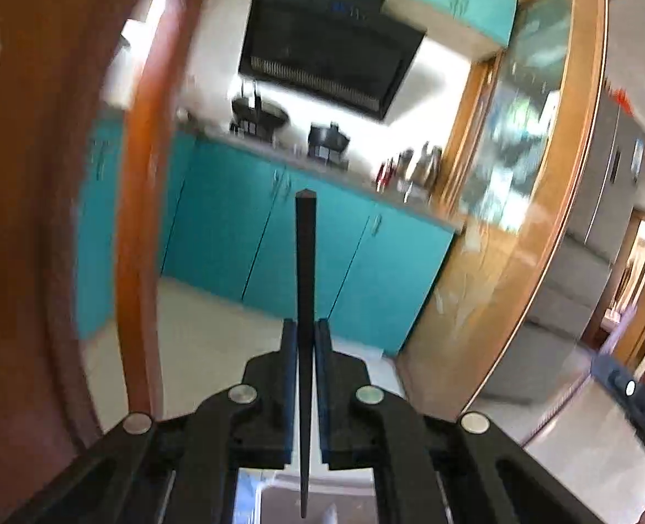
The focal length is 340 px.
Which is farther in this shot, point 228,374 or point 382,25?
point 382,25

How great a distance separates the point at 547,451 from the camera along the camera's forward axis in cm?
125.9

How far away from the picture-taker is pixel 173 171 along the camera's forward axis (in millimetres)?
1190

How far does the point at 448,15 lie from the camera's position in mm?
1252

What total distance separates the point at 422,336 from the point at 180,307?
110.0 centimetres

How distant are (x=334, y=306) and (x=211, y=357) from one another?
0.610 metres

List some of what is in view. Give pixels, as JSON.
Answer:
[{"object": "black chopstick", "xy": [305, 275]}]

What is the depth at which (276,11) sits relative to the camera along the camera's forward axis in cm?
128.6

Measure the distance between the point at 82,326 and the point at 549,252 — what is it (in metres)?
1.456

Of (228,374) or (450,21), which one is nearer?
(228,374)

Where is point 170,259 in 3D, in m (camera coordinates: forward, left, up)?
(1.454, 0.693, 0.006)

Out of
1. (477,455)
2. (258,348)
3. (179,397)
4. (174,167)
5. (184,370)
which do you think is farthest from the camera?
(258,348)

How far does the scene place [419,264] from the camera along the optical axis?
1.509m

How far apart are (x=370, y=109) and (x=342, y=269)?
86.4cm

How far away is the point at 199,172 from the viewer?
133.7cm

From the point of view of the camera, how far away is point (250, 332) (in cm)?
145.8

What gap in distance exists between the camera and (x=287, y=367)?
0.096 m

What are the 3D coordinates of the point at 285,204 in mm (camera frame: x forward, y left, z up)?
(1402, 153, 239)
